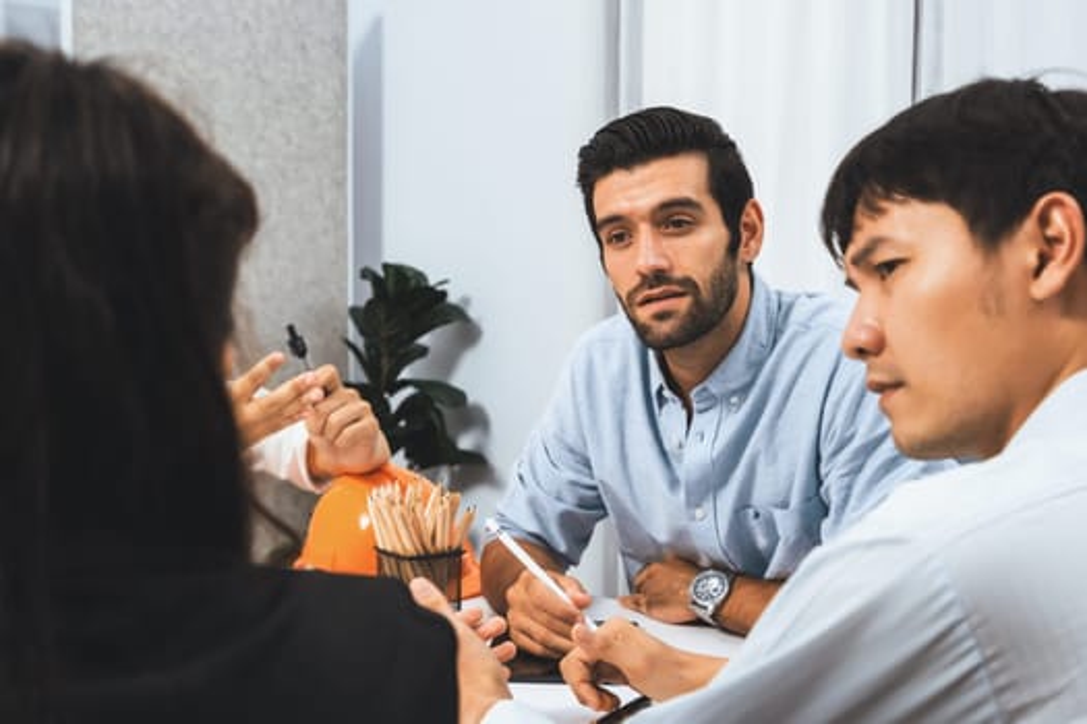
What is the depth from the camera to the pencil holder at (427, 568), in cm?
126.5
